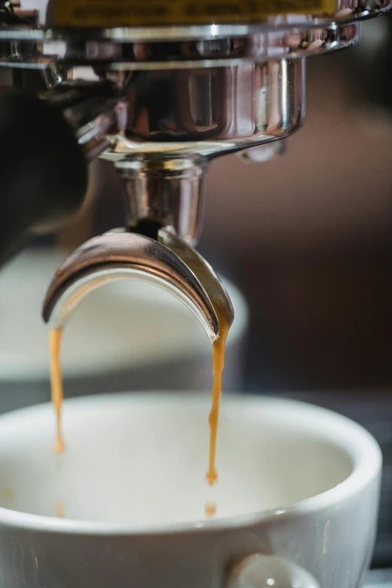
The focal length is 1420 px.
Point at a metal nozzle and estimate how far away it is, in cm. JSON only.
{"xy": [143, 268], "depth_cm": 36.9}
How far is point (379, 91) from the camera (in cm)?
54.9
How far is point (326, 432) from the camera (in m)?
0.440
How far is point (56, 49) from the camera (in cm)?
34.5
